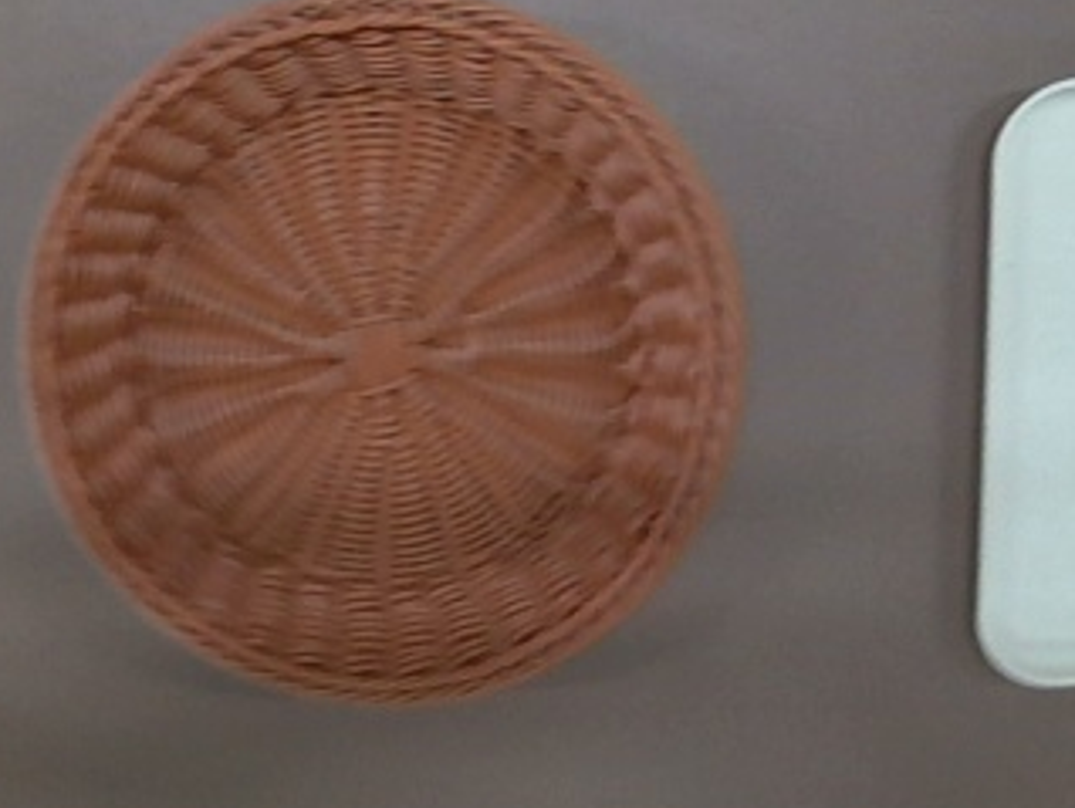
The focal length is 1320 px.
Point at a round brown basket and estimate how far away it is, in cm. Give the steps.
Location: (390, 316)
Edge pixels: (28, 344), (742, 344)
Apparent size = 742 − 28 = 714 px
Real size ≈ 29.0 cm
Depth = focal length × real size ÷ apparent size = 1320 × 29.0 ÷ 714 = 53.6 cm
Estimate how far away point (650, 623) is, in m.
0.607
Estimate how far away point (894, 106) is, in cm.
55.6
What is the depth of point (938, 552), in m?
0.592
